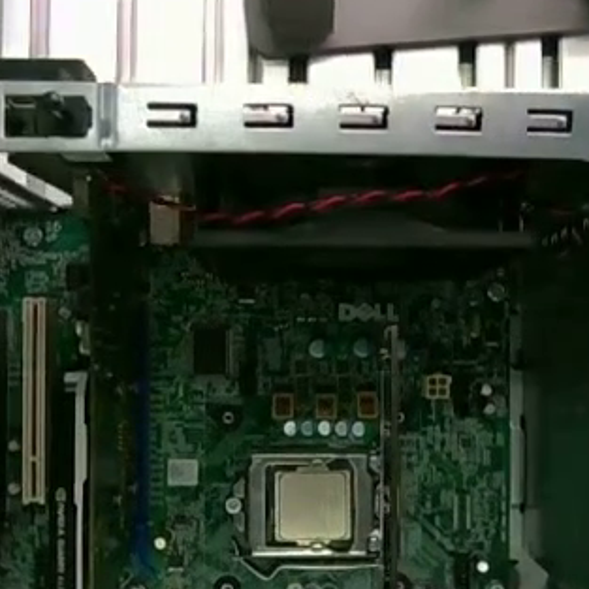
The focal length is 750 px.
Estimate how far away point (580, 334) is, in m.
0.271
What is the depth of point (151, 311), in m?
0.326
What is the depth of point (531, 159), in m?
0.178
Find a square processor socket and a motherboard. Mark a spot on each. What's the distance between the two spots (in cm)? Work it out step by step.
Square processor socket: pixel (311, 507), depth ≈ 32.3 cm
Motherboard: pixel (172, 426), depth ≈ 32.6 cm
Difference in the image plane ≈ 7.0 cm
Depth difference = 32.6 - 32.3 = 0.3 cm
Straight-line distance = sqrt(difference in the image plane^2 + depth difference^2) = sqrt(7.0^2 + 0.3^2) = 7.0 cm
